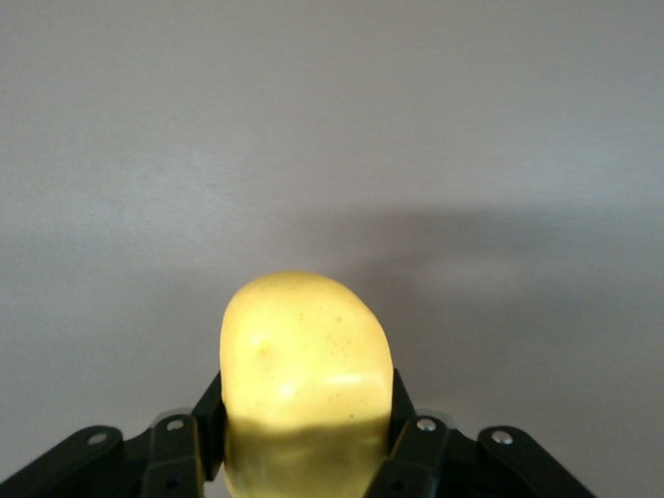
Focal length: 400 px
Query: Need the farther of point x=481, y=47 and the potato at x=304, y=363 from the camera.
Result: point x=481, y=47
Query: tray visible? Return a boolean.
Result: false
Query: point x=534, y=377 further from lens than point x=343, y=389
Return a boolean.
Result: true
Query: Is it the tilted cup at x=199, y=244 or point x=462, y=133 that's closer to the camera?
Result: tilted cup not found
